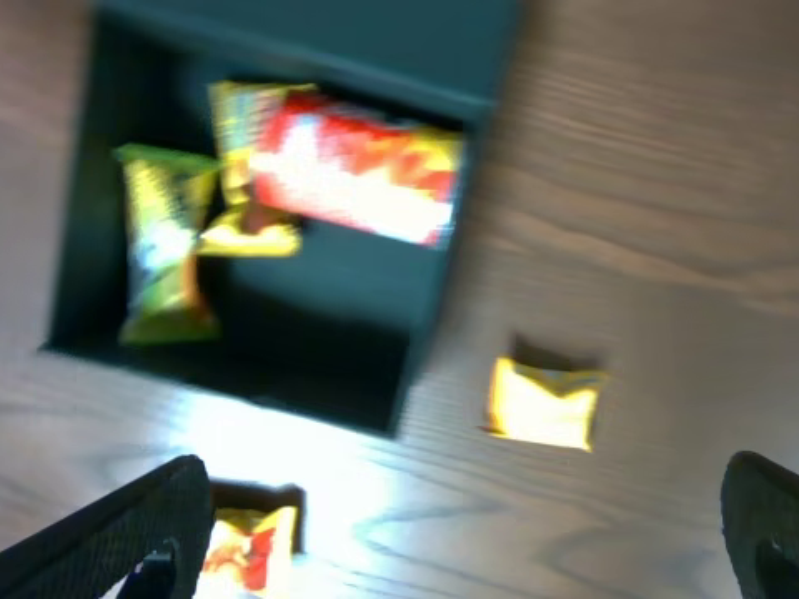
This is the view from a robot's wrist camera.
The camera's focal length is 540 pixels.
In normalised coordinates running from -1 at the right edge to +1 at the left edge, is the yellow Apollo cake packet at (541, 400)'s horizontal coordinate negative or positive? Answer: negative
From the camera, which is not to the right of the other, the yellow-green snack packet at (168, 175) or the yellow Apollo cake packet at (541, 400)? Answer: the yellow-green snack packet
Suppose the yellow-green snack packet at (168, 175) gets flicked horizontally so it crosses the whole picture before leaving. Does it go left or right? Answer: right
